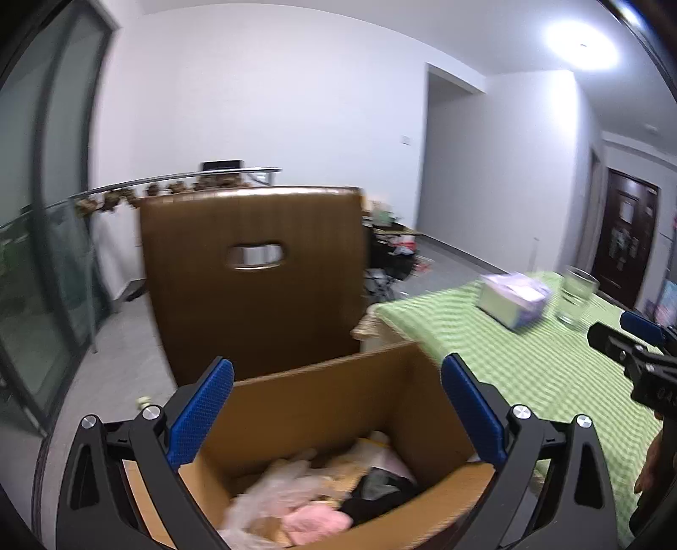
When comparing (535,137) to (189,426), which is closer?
(189,426)

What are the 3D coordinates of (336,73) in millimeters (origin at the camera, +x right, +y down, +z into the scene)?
(-7, -1987, 1841)

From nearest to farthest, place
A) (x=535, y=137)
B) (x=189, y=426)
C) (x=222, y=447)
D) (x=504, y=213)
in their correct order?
(x=189, y=426), (x=222, y=447), (x=535, y=137), (x=504, y=213)

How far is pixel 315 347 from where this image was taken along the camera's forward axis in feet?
1.60

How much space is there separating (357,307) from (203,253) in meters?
0.30

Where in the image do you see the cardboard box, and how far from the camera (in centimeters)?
[322, 406], 31.0 centimeters

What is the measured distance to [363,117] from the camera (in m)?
2.14

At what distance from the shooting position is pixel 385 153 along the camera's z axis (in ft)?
7.82

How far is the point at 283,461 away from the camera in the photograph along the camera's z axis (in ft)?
1.12

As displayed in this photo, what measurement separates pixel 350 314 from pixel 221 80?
227.7 cm

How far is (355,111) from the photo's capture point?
2080 millimetres

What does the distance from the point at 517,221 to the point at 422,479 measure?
3.18m

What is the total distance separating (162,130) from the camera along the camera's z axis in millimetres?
1495

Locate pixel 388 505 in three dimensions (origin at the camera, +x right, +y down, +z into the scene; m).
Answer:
(0.073, 0.312, 0.264)

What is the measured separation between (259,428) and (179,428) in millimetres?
266

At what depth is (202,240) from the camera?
1.223 ft

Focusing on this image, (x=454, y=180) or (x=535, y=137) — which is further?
(x=454, y=180)

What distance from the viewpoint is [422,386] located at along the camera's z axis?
0.32 m
